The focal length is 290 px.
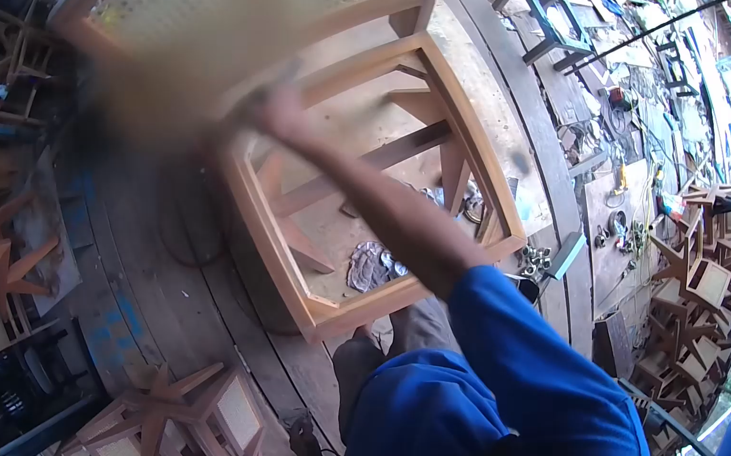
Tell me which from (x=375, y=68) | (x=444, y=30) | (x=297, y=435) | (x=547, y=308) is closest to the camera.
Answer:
(x=375, y=68)

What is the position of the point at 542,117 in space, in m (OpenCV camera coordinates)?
(1.007, -0.629, 1.355)

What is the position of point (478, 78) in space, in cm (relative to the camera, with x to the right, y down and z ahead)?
(42.5, -55.8, 93.8)

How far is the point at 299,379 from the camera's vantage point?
146.4cm

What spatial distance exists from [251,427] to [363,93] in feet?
6.000

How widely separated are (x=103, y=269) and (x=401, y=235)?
7.612ft

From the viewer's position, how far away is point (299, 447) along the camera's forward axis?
562mm

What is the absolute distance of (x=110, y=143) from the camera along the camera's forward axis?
130.9cm

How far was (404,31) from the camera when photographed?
0.507m

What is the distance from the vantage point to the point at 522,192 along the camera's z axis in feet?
3.203

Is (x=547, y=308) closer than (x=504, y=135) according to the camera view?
No

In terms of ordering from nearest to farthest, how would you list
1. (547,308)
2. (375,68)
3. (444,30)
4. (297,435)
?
(375,68), (297,435), (444,30), (547,308)

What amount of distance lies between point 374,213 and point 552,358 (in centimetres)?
23.1

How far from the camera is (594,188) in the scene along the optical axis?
1.536 meters

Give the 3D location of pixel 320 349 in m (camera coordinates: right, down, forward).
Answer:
(-0.232, 0.635, 1.425)

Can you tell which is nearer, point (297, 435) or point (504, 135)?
point (297, 435)

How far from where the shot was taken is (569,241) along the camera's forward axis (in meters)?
1.419

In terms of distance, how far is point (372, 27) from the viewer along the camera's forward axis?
0.921 meters

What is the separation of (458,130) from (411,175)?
47.2 centimetres

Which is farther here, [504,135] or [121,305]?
[121,305]

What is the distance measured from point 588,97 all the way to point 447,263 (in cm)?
222.2

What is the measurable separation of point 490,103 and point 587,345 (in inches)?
74.79

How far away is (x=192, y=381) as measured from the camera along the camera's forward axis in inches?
53.92
